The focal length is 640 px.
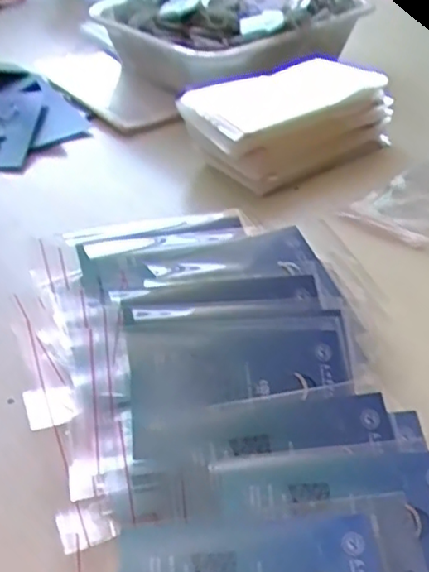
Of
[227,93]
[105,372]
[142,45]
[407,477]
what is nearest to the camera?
[407,477]

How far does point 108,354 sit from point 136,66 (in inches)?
23.11

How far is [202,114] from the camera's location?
2.201ft

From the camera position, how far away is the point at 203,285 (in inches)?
17.75

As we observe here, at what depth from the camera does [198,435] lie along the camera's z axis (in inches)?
14.32

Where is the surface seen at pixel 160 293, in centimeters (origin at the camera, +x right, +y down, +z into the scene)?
(-3.7, 0.5, 43.7)

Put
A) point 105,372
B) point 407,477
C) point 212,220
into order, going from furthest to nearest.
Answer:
point 212,220 > point 105,372 > point 407,477

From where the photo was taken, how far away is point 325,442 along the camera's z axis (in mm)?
369

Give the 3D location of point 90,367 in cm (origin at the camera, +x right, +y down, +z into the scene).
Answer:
(-7.8, 5.1, 40.2)

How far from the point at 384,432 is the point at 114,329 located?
18.1 centimetres

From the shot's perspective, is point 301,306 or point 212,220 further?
point 212,220

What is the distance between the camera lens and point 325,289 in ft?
1.500

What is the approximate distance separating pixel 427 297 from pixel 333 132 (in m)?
0.258

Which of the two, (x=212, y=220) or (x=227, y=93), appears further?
(x=227, y=93)

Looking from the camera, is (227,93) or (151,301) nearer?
(151,301)

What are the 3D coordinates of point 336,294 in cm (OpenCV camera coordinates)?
(8.8, 0.6, 46.1)

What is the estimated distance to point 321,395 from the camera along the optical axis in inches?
15.47

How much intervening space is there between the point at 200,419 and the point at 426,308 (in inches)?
9.92

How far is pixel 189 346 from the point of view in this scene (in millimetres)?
403

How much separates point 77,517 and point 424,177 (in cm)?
51.7

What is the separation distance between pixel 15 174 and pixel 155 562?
1.699ft

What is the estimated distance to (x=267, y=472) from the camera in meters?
0.355

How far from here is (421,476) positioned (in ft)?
1.188
